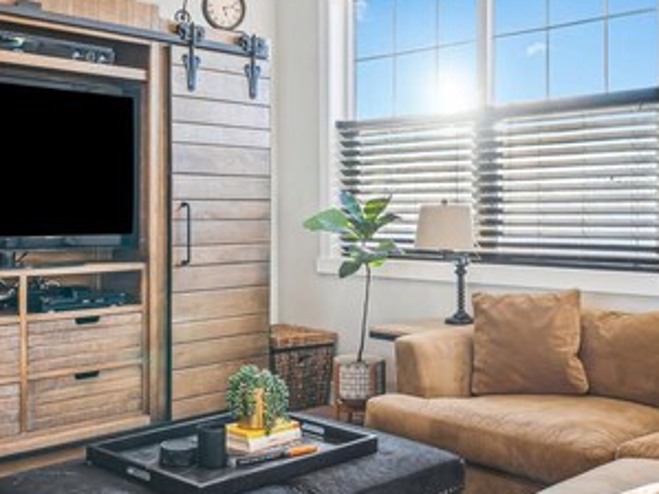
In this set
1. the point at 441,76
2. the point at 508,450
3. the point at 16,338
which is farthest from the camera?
the point at 441,76

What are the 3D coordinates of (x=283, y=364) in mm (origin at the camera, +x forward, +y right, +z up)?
(4652, -253, -636)

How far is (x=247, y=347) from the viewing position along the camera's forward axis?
4682 mm

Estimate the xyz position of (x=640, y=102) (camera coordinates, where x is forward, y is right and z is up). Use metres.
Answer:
(3.81, 1.36, 0.63)

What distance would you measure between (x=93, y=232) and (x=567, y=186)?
90.0 inches

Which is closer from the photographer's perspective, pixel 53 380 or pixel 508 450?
pixel 508 450

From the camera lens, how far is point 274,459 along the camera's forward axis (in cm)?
242

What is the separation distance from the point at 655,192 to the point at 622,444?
1413 millimetres

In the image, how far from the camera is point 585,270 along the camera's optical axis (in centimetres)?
395

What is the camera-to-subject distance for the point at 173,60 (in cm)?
433

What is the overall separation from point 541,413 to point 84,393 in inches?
83.4

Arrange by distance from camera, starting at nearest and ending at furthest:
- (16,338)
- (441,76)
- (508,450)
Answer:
(508,450)
(16,338)
(441,76)

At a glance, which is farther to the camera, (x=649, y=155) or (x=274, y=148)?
(x=274, y=148)

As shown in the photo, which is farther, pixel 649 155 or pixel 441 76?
pixel 441 76

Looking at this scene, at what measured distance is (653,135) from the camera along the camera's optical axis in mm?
3787

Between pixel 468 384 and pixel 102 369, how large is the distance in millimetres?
1731

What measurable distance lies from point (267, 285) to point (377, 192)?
2.68 feet

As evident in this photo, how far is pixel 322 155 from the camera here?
506 centimetres

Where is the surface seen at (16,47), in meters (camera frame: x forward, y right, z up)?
(3.84, -1.42, 0.91)

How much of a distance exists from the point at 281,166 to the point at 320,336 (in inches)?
45.8

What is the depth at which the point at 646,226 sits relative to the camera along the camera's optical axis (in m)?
3.82

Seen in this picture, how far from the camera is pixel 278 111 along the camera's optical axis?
17.5ft

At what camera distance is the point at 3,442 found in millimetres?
3708
